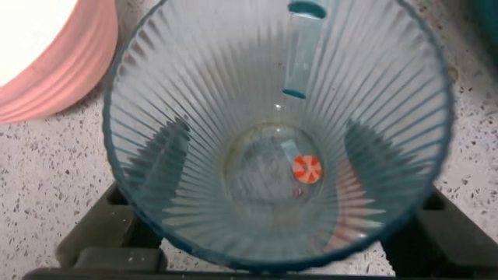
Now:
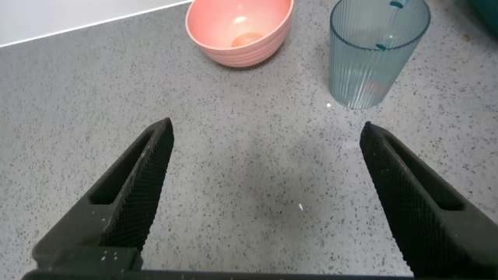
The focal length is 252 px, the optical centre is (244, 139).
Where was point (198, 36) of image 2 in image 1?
out of view
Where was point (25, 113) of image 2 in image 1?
out of view
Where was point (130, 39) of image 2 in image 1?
out of view
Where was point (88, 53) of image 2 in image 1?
out of view
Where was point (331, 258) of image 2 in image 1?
out of view
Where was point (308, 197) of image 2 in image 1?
out of view
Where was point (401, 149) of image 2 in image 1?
on the gripper
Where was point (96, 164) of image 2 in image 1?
out of view
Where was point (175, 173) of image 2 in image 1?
out of view
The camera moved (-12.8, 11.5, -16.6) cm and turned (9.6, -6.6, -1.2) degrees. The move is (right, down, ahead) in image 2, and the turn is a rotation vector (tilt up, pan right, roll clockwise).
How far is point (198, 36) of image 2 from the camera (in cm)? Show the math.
In image 1: out of view, so can't triangulate
Estimated depth ≈ 35.7 cm
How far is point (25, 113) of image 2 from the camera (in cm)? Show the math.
In image 1: out of view, so can't triangulate
Estimated depth ≈ 45.5 cm
